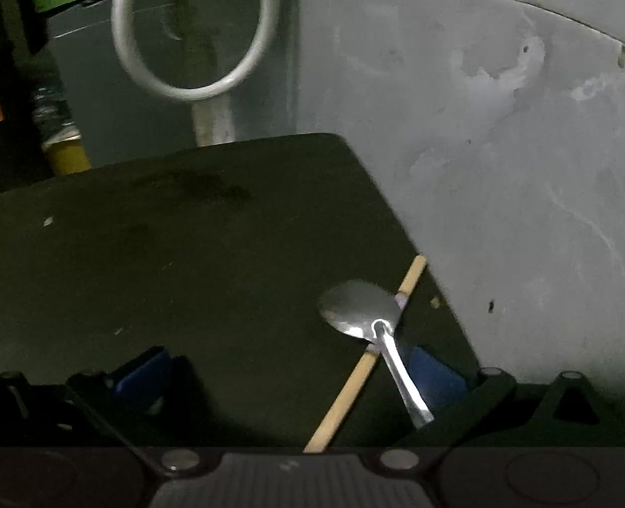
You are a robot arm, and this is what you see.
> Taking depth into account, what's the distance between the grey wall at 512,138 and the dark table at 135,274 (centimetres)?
Straight line: 19.0 centimetres.
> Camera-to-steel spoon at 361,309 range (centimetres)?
The depth is 15.7 centimetres.
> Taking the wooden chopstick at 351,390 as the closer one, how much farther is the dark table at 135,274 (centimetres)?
The dark table at 135,274 is 4.4 centimetres farther back.
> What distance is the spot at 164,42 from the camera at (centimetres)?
Depth: 72.7 centimetres.
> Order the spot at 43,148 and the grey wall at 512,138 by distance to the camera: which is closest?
The grey wall at 512,138 is closest.
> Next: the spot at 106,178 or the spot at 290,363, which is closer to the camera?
That would be the spot at 290,363.
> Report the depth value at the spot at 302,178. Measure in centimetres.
Around 24.9 centimetres.
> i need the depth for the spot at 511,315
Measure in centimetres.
13.9 centimetres from the camera.
